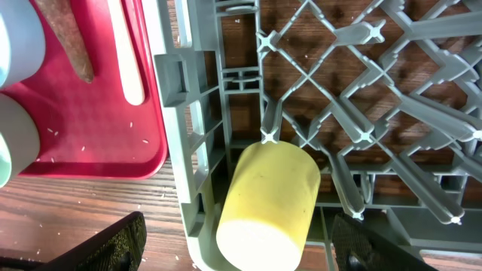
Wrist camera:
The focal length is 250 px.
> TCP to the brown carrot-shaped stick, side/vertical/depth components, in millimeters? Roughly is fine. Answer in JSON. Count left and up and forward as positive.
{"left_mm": 162, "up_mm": 76, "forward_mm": 165}
